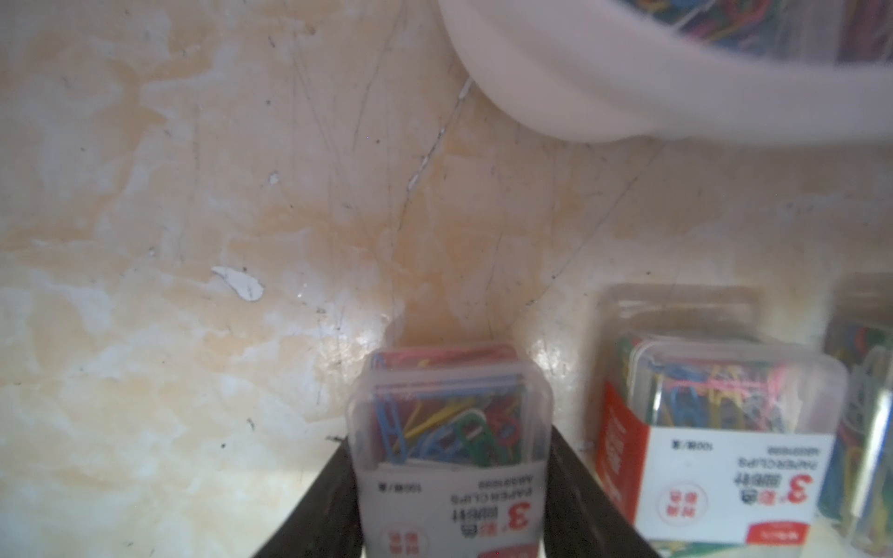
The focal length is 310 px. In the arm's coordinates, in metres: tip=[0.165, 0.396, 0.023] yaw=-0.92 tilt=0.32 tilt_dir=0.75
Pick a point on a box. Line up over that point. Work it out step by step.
Box: at (721, 415)
Going straight down, the gripper lands at: (451, 453)
Gap right in the image ≈ 0.073 m
Gap up in the image ≈ 0.017 m
Image right, in the arm's axes = (cos(yaw), sin(yaw)) = (cos(-0.92), sin(-0.92)) = (0.606, -0.796)
Image up, in the arm's axes = (-sin(yaw), cos(yaw)) = (0.796, 0.606)
Move = gap right * image right + gap up * image up = 0.073 * (0.606, -0.796) + 0.017 * (0.796, 0.606) = (0.058, -0.048) m
New position = tip + move = (0.165, 0.396) + (0.058, -0.048) = (0.223, 0.348) m
Length of the move = sqrt(0.058^2 + (-0.048)^2) = 0.075 m
Lined up already (within 0.02 m)? 0.075 >= 0.02, so no
